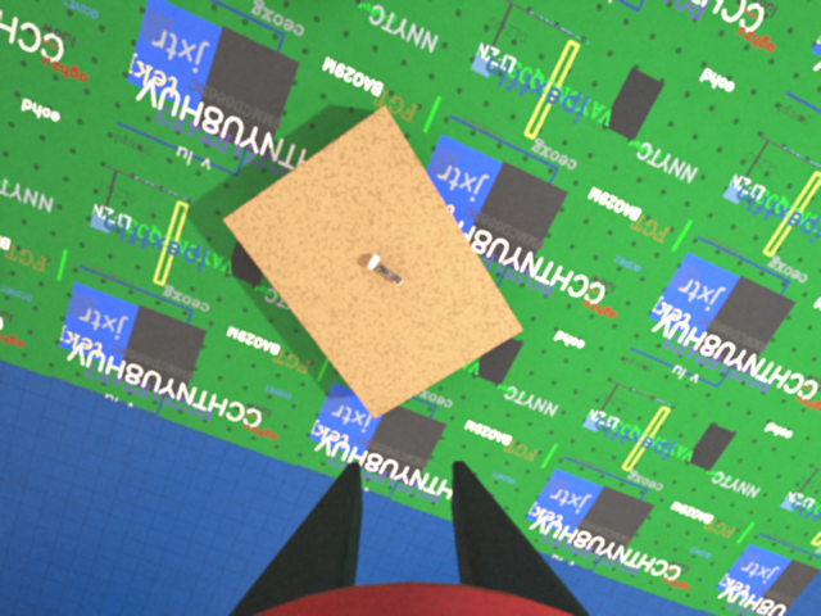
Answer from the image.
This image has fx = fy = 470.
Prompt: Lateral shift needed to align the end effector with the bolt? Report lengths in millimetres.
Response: 16 millimetres to the left

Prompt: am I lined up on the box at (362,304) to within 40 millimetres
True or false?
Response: false

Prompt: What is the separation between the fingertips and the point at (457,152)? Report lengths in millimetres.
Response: about 317 millimetres

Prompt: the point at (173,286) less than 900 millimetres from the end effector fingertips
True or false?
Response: true

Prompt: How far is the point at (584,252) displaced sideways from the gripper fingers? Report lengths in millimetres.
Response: 158 millimetres to the right

